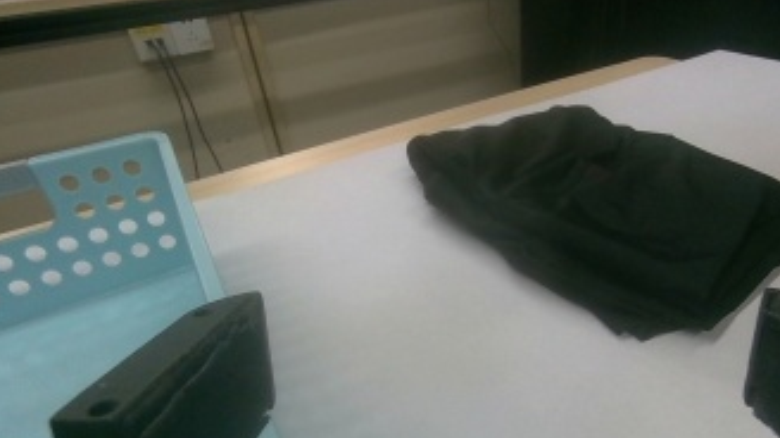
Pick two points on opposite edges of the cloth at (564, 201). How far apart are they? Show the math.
Physical size ~ 24.1 cm
Opposite edges: (412, 139), (762, 283)
Size in the image = sqrt((762 - 412)**2 + (283 - 139)**2) = 378 px
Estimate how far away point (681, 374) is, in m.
0.226
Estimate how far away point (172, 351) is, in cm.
7.2
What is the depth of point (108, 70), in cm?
116.6
